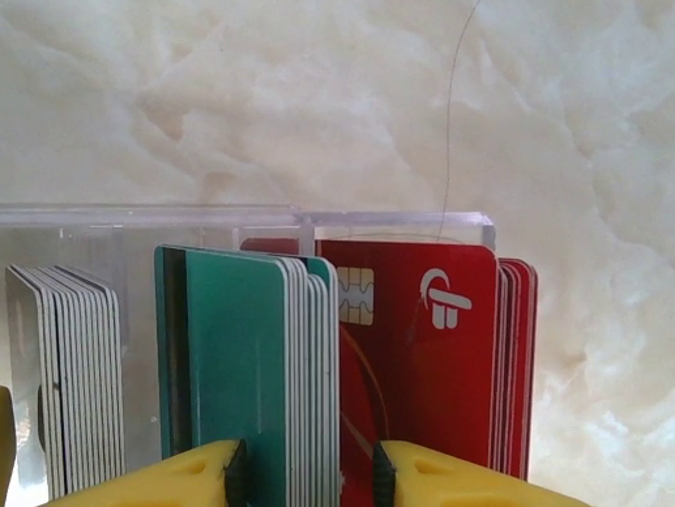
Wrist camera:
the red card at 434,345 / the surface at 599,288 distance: 11.9 cm
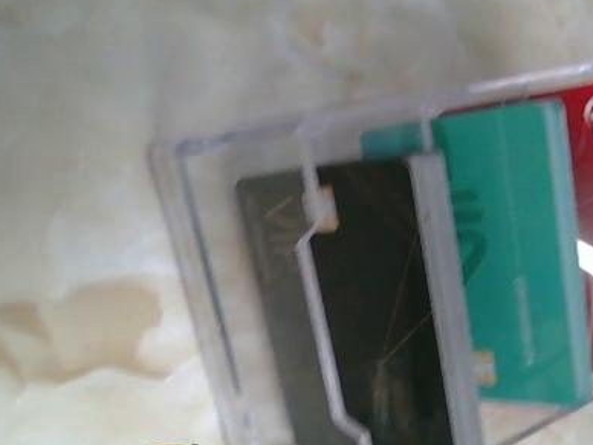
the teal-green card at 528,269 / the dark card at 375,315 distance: 4.5 cm
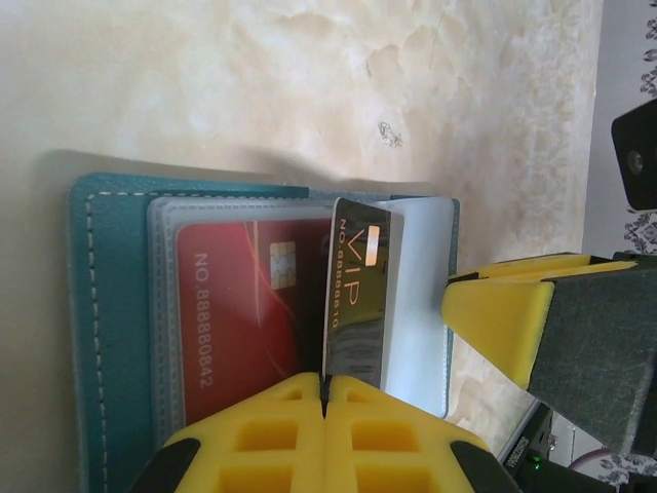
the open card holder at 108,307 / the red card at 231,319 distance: 2.5 cm
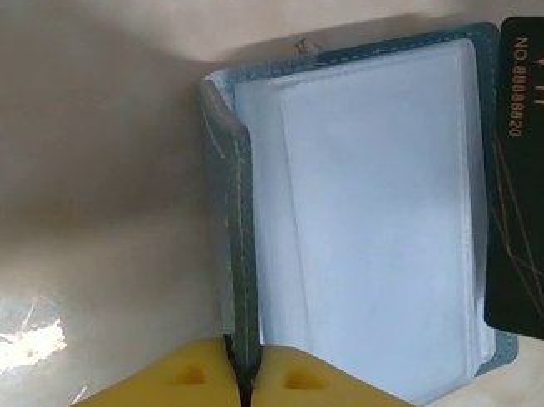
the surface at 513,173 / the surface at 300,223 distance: 6.0 cm
